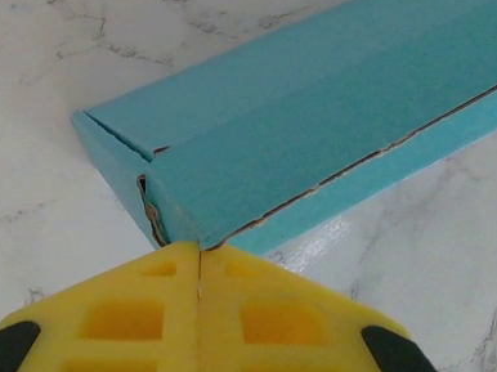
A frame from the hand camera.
The side-to-side move that centers the gripper on the turquoise box seen at [246, 148] is 1 cm right.
Along the camera's viewing axis, the turquoise box seen at [246, 148] is 11 cm out.
Relative to where the jaws point in the wrist view, the turquoise box seen at [246, 148] is 1 cm up.
